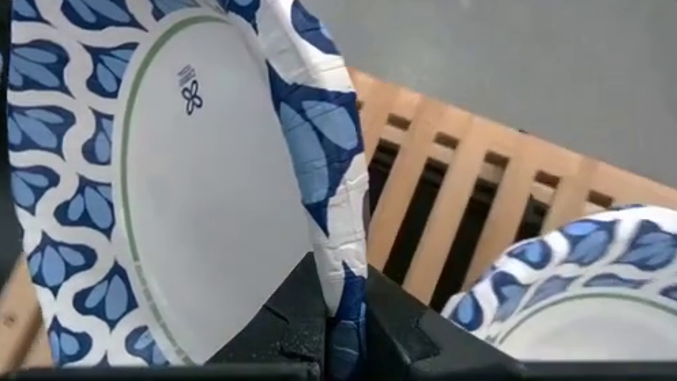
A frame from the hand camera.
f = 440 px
Which has the larger depth value, the spot at pixel column 541, row 4 or the spot at pixel column 496, row 199? Answer in a sentence.
=> That would be the spot at pixel column 541, row 4.
am i right that the spot at pixel column 597, row 206 is further from camera than the spot at pixel column 650, row 86
=> No
How much distance separates the camera from the spot at pixel column 567, row 286? (in cm) Tell me briefly.
=> Depth: 19.6 cm.
quick q: the spot at pixel column 293, row 25 under 4 cm from the cam?
=> No
Where along the depth axis is the spot at pixel column 170, row 11, counting from the camera? (in cm) Tell me briefly.
=> 14.6 cm.
Estimate the real-world distance between the spot at pixel column 567, row 286 and the spot at pixel column 597, row 206. (in cm) Answer in a sentence.
=> I get 6.4 cm.
If I drew a straight line from the spot at pixel column 170, row 11 to the spot at pixel column 293, row 25, how long would it be? (in cm) Tell me briefly.
=> Roughly 9.1 cm.
